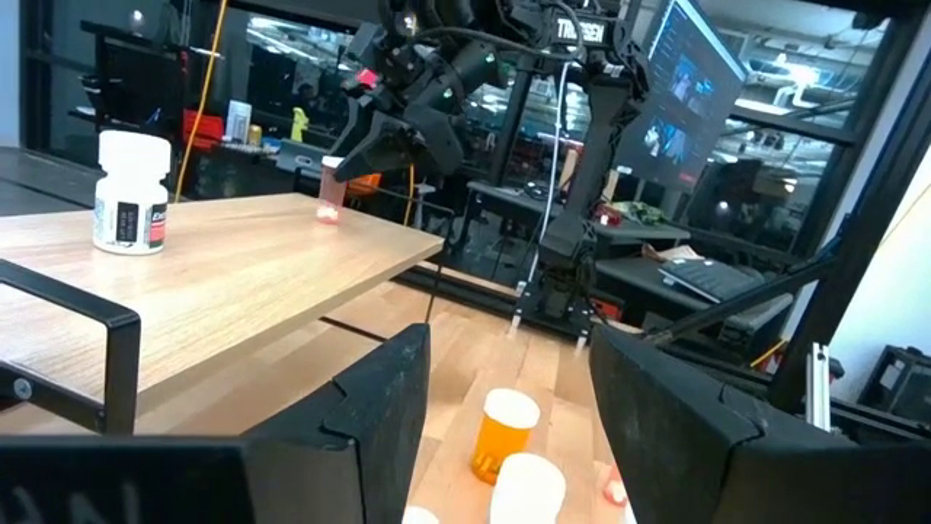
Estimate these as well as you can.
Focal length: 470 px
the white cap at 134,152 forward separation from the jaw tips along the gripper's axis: 0.171 m.
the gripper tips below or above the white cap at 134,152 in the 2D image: Below.
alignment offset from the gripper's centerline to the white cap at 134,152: 0.199 m left, 0.026 m up.
